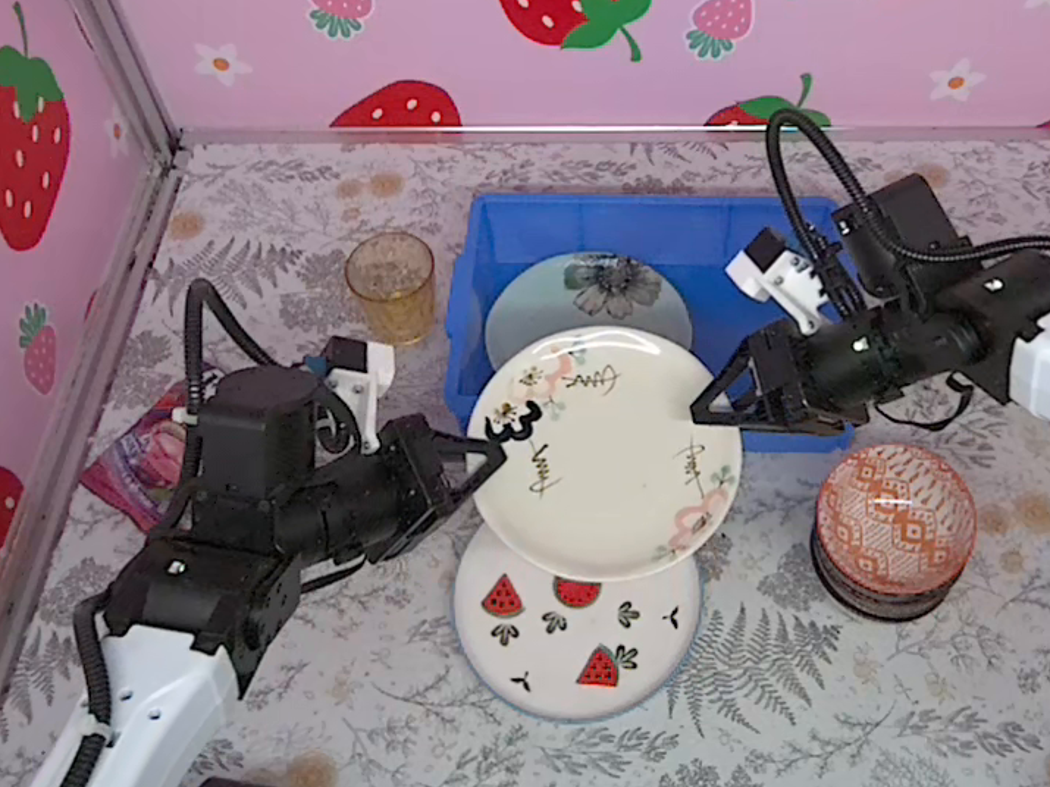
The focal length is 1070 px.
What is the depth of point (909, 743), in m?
0.825
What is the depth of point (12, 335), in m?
0.994
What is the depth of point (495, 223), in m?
1.075
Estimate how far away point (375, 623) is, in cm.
89.0
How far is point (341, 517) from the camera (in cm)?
66.3
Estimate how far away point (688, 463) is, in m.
0.782
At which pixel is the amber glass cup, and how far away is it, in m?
(395, 289), 0.977 m
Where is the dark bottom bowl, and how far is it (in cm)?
(887, 607), 80.9 cm
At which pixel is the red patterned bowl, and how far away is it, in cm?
(895, 520), 86.1 cm
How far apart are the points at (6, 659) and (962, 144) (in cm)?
107.3
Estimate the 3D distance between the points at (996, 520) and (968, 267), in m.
0.373
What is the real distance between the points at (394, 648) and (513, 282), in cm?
36.3
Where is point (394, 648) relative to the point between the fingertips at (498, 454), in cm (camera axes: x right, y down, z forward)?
-9.6, 17.7, 9.4
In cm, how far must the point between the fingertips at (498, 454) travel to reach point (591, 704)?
22.3
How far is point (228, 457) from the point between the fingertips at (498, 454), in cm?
22.6
